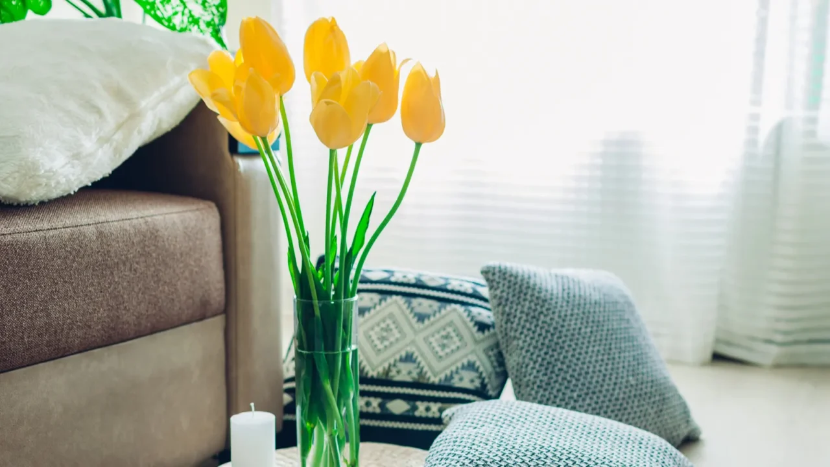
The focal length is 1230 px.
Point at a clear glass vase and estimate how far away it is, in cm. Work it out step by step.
Pixel: (327, 381)
Endpoints: (323, 301), (329, 466)
Size in the image = √((329 - 323)² + (466 - 301)²) = 165 px
True size ≈ 19.9 cm
Distance = focal length × true size / size in the image = 1230 × 19.9 / 165 = 148.3 cm
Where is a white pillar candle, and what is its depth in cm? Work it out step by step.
Pixel: (253, 439)
Endpoints: (249, 466), (253, 405)
Size in the image = √((253 - 249)² + (466 - 405)²) = 61 px
True size ≈ 7.8 cm
Distance = focal length × true size / size in the image = 1230 × 7.8 / 61 = 157.3 cm
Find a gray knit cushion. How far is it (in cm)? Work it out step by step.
Pixel: (584, 348)
Endpoints: (483, 268), (697, 436)
Size in the image = √((697 - 483)² + (436 - 268)²) = 272 px
True size ≈ 47.0 cm
Distance = focal length × true size / size in the image = 1230 × 47.0 / 272 = 212.5 cm
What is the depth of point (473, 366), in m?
2.149
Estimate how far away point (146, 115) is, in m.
1.971
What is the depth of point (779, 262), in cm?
271.2
